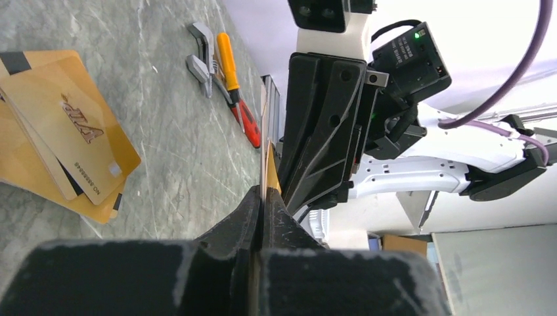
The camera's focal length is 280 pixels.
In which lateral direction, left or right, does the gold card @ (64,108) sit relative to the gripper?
left

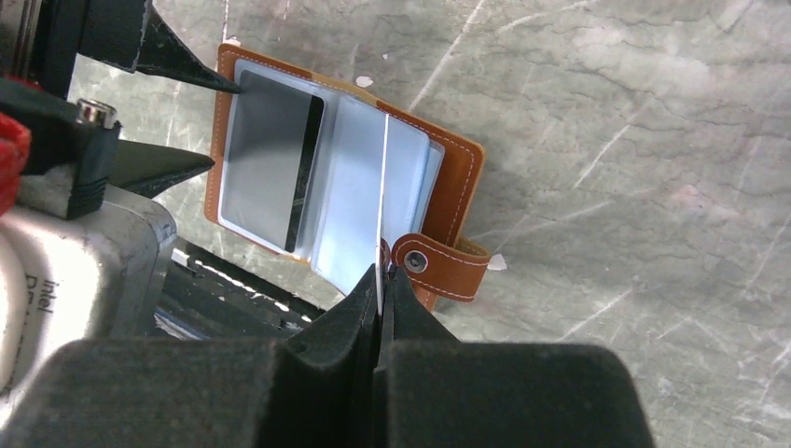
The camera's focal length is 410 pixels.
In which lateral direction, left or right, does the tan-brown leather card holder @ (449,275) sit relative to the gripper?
right

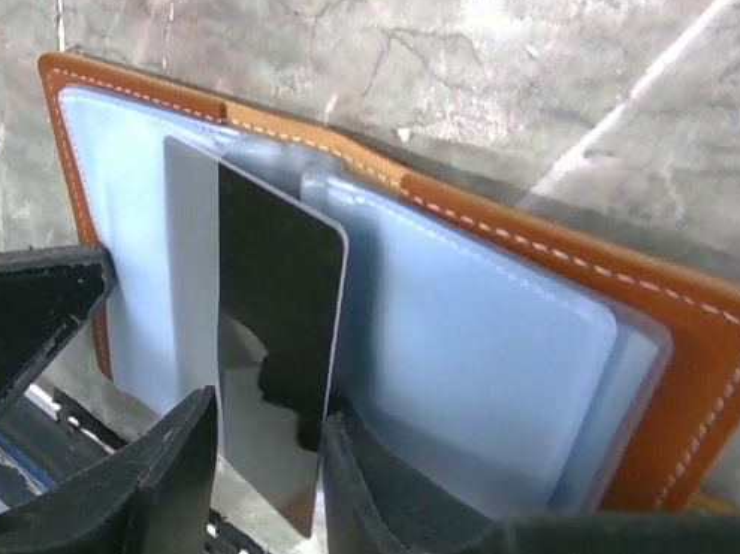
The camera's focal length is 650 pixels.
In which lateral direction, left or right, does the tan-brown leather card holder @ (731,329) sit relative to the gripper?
right

